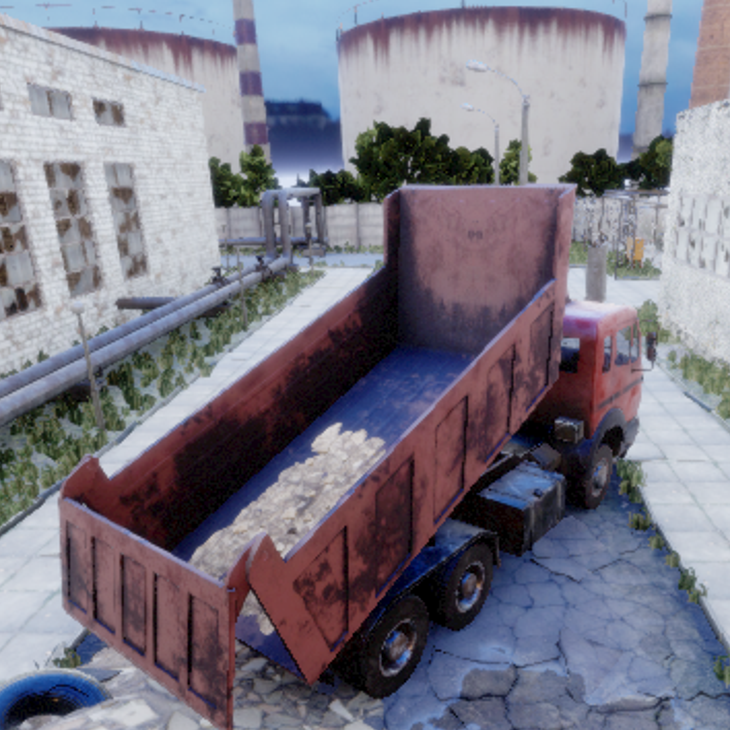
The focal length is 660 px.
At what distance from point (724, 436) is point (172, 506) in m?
12.9

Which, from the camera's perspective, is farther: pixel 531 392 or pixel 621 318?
pixel 621 318

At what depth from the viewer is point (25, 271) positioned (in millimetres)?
25991

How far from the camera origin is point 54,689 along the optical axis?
7543 mm

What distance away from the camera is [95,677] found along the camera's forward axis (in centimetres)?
846

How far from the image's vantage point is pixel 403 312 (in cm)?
1125

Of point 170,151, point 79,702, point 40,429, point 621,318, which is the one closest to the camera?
point 79,702

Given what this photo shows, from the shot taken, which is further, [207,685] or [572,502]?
[572,502]

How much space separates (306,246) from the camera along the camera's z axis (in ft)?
193

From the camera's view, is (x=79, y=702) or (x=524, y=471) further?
(x=524, y=471)

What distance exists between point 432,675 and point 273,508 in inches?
117

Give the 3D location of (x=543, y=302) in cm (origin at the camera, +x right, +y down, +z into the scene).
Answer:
(241, -81, 878)

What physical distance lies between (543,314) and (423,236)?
8.89 feet

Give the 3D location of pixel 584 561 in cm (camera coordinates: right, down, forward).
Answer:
(364, 327, 1042)

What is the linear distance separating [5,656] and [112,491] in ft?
11.4

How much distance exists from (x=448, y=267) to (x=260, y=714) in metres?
6.85

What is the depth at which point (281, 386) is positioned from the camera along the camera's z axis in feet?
31.5

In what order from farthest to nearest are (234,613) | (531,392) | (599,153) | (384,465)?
(599,153) → (531,392) → (384,465) → (234,613)

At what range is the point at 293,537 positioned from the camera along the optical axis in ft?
26.5

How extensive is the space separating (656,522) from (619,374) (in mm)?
2730

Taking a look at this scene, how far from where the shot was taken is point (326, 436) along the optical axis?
31.8 feet

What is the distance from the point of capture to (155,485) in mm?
8284

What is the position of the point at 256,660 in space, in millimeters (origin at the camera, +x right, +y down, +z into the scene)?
(-1423, 3961, 8597)
